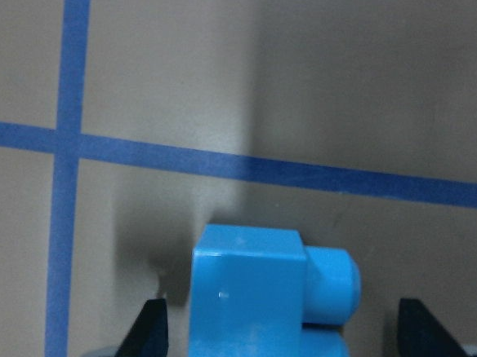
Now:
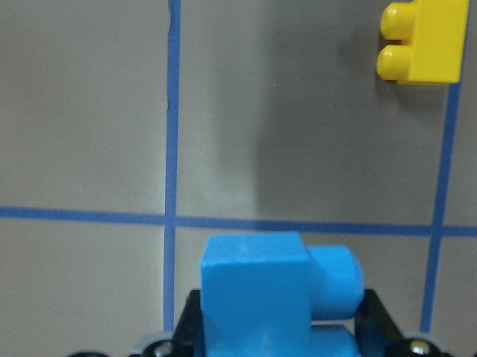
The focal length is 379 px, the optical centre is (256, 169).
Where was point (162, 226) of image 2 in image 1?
[49, 156]
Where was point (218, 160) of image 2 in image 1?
[184, 13]
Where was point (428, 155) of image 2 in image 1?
out of view
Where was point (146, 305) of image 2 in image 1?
[9, 324]
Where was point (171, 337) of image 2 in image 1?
on the gripper
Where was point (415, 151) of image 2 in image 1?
out of view
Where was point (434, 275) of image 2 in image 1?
out of view
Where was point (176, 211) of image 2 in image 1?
[81, 124]
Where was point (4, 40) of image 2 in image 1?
out of view
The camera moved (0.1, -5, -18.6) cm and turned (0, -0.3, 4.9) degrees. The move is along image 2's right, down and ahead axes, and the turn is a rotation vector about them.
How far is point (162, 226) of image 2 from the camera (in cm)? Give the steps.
Same point in image 1: (49, 156)
Lens distortion: small
Corrected for the turn = (49, 156) rotated by (0, 0.3, -4.9) degrees = (51, 174)
Disparity in x = 51 - 162 = -111 px
Pixels from centre = 51 - 256 = -205 px
Depth = (focal length * move right - pixels from centre * move ahead) / disparity = (379 * 0.1 - (-205) * (-18.6)) / (-111) = (37.9 - 3813) / (-111) = -3775.1 / (-111) = 34.0 cm
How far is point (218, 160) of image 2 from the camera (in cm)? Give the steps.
Same point in image 1: (184, 13)
Lens distortion: small
Corrected for the turn = (184, 13) rotated by (0, 0.3, -4.9) degrees = (173, 20)
Disparity in y = 20 - 160 = -140 px
Pixels from centre = 20 - 169 = -149 px
Depth = (focal length * move down - pixels from centre * move ahead) / disparity = (379 * (-5) - (-149) * (-18.6)) / (-140) = (-1895 - 2771.4) / (-140) = -4666.4 / (-140) = 33.3 cm
